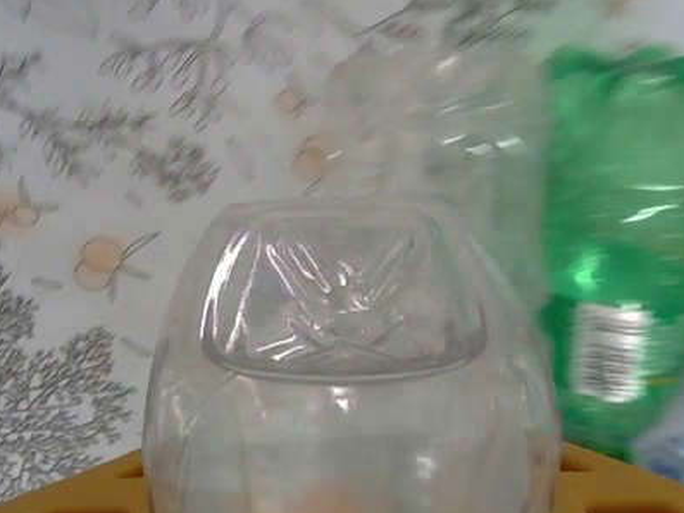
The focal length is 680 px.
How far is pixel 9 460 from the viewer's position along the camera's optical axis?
0.190 metres

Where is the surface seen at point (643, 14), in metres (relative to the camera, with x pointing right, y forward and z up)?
(0.114, 0.251, 0.092)

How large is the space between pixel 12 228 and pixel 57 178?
0.058ft

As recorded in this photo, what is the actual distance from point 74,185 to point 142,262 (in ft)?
0.094

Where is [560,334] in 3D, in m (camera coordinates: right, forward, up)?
(0.066, 0.206, -0.024)

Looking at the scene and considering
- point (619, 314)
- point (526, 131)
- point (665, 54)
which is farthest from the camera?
point (665, 54)

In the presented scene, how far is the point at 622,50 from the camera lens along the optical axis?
0.819ft

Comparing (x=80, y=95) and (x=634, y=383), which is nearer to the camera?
(x=80, y=95)

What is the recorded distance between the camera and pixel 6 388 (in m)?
0.186

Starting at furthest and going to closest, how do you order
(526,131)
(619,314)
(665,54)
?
(665,54), (619,314), (526,131)

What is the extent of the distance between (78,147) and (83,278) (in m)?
0.036

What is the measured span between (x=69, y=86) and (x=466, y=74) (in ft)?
0.344

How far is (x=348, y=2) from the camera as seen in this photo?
205mm

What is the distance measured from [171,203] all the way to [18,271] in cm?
4.4

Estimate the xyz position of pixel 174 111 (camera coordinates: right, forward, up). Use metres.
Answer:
(-0.047, 0.190, 0.041)

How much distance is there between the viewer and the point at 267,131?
202mm

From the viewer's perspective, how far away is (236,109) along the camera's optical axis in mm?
197

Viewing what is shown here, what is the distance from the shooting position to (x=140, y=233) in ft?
0.633

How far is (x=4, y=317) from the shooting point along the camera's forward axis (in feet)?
0.600

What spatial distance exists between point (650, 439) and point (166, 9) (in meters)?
0.253

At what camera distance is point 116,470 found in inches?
3.24
